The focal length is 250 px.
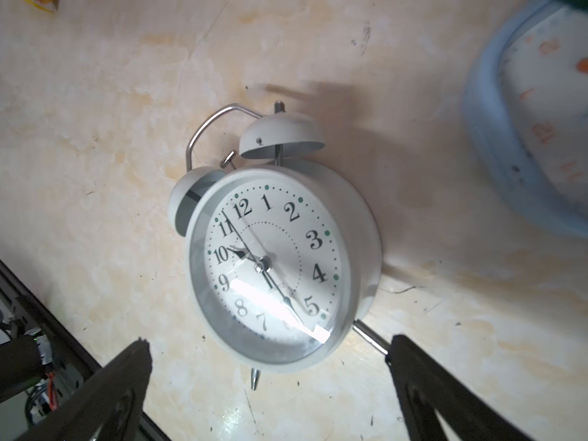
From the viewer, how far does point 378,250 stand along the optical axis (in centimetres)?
15.4

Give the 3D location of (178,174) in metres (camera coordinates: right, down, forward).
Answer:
(-0.107, -0.040, 0.216)

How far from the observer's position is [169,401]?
0.792ft

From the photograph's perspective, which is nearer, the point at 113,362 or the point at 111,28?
the point at 113,362

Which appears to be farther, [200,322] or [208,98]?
[200,322]

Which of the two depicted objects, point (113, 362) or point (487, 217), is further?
point (487, 217)

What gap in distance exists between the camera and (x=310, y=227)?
124mm

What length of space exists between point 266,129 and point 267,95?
0.064m

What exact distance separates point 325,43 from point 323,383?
217 mm

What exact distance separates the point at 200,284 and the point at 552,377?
189 millimetres

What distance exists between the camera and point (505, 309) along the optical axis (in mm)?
142

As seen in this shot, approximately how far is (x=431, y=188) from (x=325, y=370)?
5.20 inches

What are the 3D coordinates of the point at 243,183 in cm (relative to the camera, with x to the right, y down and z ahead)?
(-2.9, -1.9, 13.5)

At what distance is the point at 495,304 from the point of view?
0.144m

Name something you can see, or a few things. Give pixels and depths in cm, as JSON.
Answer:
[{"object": "face-up alarm clock", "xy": [269, 263], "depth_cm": 13.5}]

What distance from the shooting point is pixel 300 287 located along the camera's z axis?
0.129 meters

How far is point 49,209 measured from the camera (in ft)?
1.001

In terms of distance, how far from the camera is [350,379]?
17.4cm
